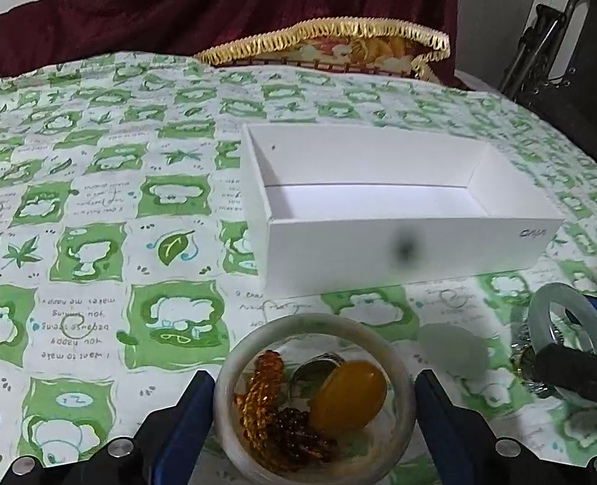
### Compute the depth of the green-patterned cloth located at (80, 248) in camera coordinates. (Unit: metres)
0.169 metres

### Need depth of the empty white box located at (343, 248) from the camera. (Unit: metres)
0.154 metres

### If you measured straight from the empty white box located at (343, 248) to the green-patterned cloth located at (80, 248) with a ruler, what would you get in metres?
0.138 metres

### What depth does the camera see the yellow oval stone located at (349, 396) at in metres?
0.109 metres

### What's farther from the viewpoint: pixel (385, 371) or pixel (371, 226)?
Pixel (371, 226)

### Please verify whether the lens is less than 0.12 metres from the pale translucent disc located at (452, 348).
No

### What's the distance between the yellow oval stone located at (349, 396) and the pale translucent disc located at (452, 348) in metres?
0.074 metres

